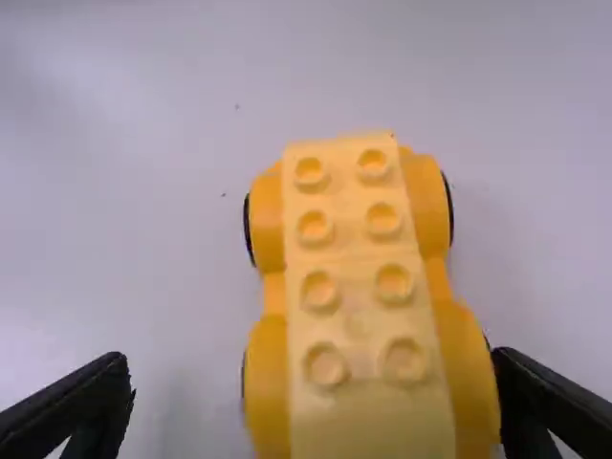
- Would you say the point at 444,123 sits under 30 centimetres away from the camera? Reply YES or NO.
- YES.
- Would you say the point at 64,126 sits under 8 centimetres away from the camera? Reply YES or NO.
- NO.
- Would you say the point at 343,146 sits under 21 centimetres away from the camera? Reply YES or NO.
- YES.
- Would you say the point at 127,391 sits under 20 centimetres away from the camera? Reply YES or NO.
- YES.
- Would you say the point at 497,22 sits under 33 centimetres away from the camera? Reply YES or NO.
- YES.
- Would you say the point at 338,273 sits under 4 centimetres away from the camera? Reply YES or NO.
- NO.
